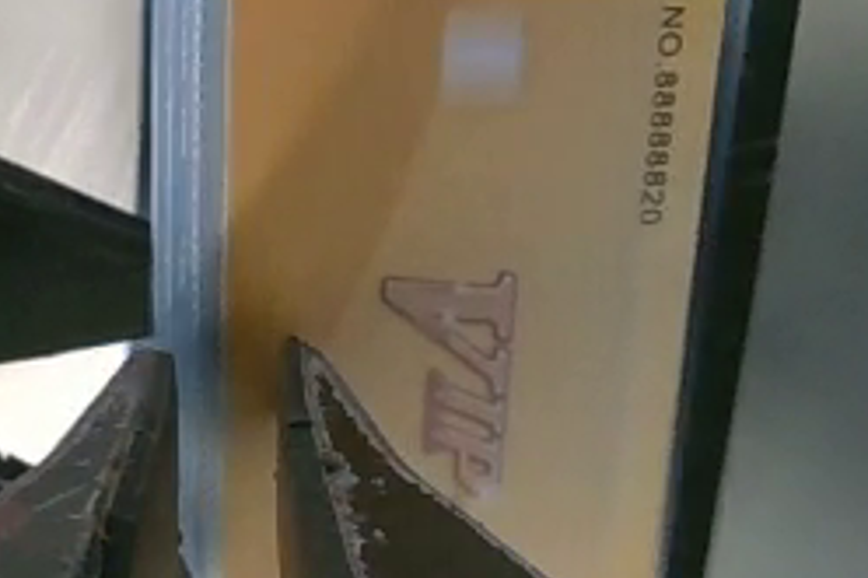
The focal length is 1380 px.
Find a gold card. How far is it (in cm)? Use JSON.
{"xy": [467, 141], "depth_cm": 14.4}
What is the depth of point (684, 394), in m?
0.17
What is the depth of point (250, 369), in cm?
14.5
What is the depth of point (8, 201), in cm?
17.9
